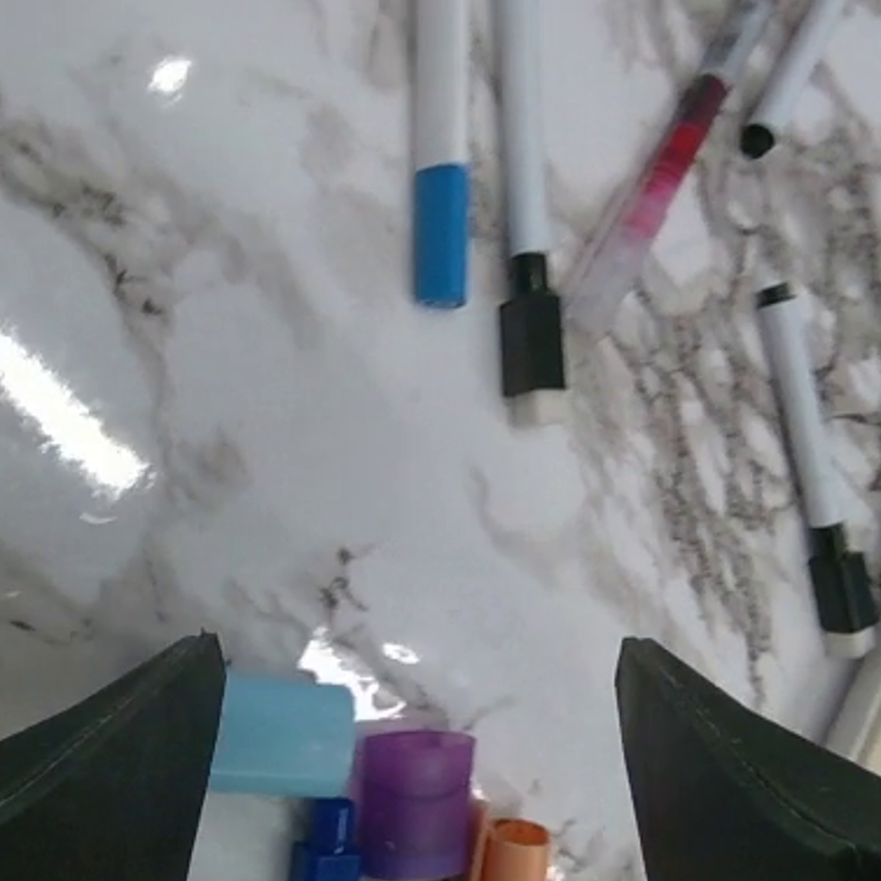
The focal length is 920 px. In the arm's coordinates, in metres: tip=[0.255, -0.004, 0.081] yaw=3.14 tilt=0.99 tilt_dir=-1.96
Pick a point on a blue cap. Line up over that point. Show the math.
Blue cap: pixel (440, 188)
Spot straight below the gripper: (295, 638)
Error right in the picture: about 0.030 m
Error up in the picture: about 0.101 m
Picture right, in the arm's axes = (cos(yaw), sin(yaw)) = (cos(3.14), sin(3.14)) = (-1.000, 0.002)
Picture up, in the arm's axes = (-sin(yaw), cos(yaw)) = (-0.002, -1.000)
Move = error right * picture right + error up * picture up = 0.030 * (-1.000, 0.002) + 0.101 * (-0.002, -1.000) = (-0.030, -0.101) m
Goal = tip + move = (0.255, -0.004) + (-0.030, -0.101) = (0.225, -0.105) m
Distance to move = sqrt((-0.030)^2 + (-0.101)^2) = 0.105 m
Lined up to begin with (within 0.02 m)? 0.105 >= 0.02, so no
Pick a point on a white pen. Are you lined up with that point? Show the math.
White pen: pixel (840, 573)
Spot straight below the gripper: (295, 638)
Error right in the picture: about 0.162 m
Error up in the picture: about 0.013 m
Picture right, in the arm's axes = (cos(yaw), sin(yaw)) = (cos(3.14), sin(3.14)) = (-1.000, 0.002)
Picture up, in the arm's axes = (-sin(yaw), cos(yaw)) = (-0.002, -1.000)
Move = error right * picture right + error up * picture up = 0.162 * (-1.000, 0.002) + 0.013 * (-0.002, -1.000) = (-0.162, -0.013) m
Goal = tip + move = (0.255, -0.004) + (-0.162, -0.013) = (0.093, -0.017) m
Distance to move = sqrt((-0.162)^2 + (-0.013)^2) = 0.163 m
Lined up (within 0.02 m)? 0.163 >= 0.02, so no
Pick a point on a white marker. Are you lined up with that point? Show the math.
White marker: pixel (798, 45)
Spot straight below the gripper: (295, 638)
Error right in the picture: about 0.145 m
Error up in the picture: about 0.164 m
Picture right, in the arm's axes = (cos(yaw), sin(yaw)) = (cos(3.14), sin(3.14)) = (-1.000, 0.002)
Picture up, in the arm's axes = (-sin(yaw), cos(yaw)) = (-0.002, -1.000)
Move = error right * picture right + error up * picture up = 0.145 * (-1.000, 0.002) + 0.164 * (-0.002, -1.000) = (-0.145, -0.164) m
Goal = tip + move = (0.255, -0.004) + (-0.145, -0.164) = (0.110, -0.168) m
Distance to move = sqrt((-0.145)^2 + (-0.164)^2) = 0.219 m
Lined up (within 0.02 m)? 0.219 >= 0.02, so no
